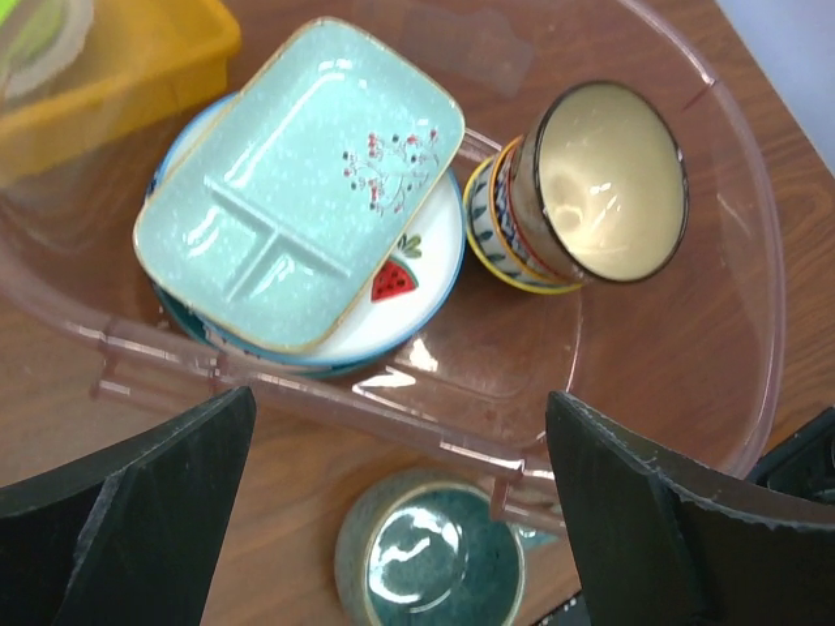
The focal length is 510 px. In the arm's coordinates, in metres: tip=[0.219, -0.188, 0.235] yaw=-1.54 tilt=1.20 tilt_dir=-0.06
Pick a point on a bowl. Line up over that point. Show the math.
Bowl: at (424, 557)
Spot straight below the gripper: (365, 430)
Error right in the picture ≈ 0.063 m
Error up in the picture ≈ -0.064 m
Picture right, in the arm's axes = (cos(yaw), sin(yaw)) = (cos(-1.54), sin(-1.54)) = (0.031, -1.000)
Picture up, in the arm's axes = (-sin(yaw), cos(yaw)) = (1.000, 0.031)
Move = error right × picture right + error up × picture up = 0.063 × (0.031, -1.000) + (-0.064) × (1.000, 0.031) = (-0.062, -0.065) m
Target = tip + move = (0.219, -0.188) + (-0.062, -0.065) = (0.157, -0.253) m
Distance to move = √((-0.062)² + (-0.065)²) = 0.090 m
Lined up before moving (within 0.02 m)? 0.090 ≥ 0.02, so no
